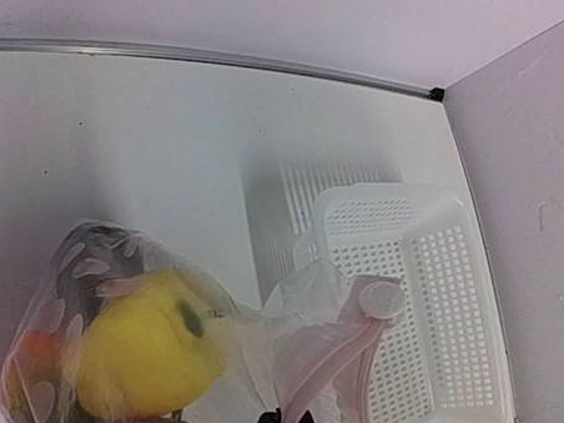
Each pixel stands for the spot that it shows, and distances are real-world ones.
Operator: need distance point <401, 266> to point <429, 233>
A rough figure will do. Answer in a sentence.
Robot: That's roughly 6 cm.
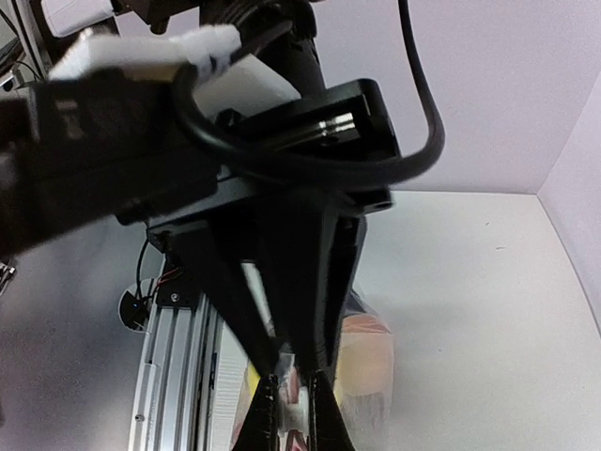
Operator: need distance point <379, 105> to point <461, 201>
A rough figure will do. Answer in a sentence.
Robot: That's roughly 64 cm.
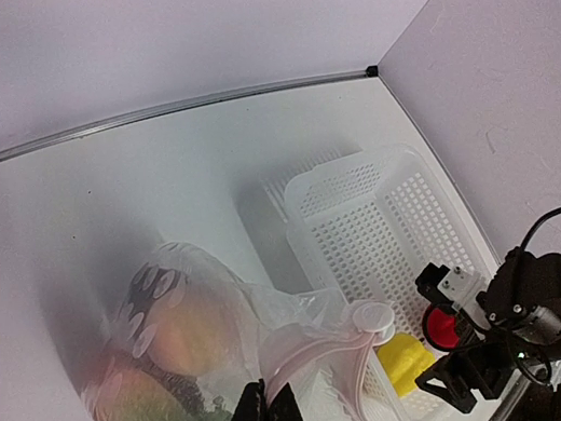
Operator: need distance point <523, 132> to point <277, 397>
A rough figure will do. Answer in a sentence.
Robot: That's roughly 71 cm.
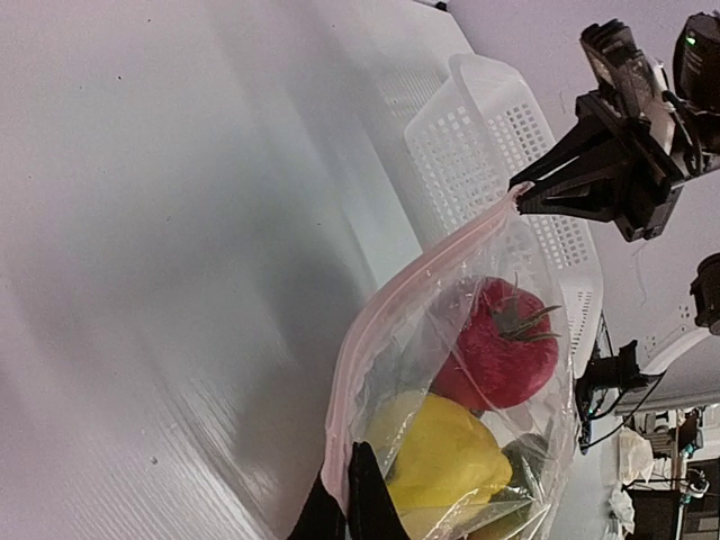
Operator: need distance point <302, 302> to point <17, 296>
A rough figure will do. Answer in a sentence.
Robot: That's roughly 18 cm.
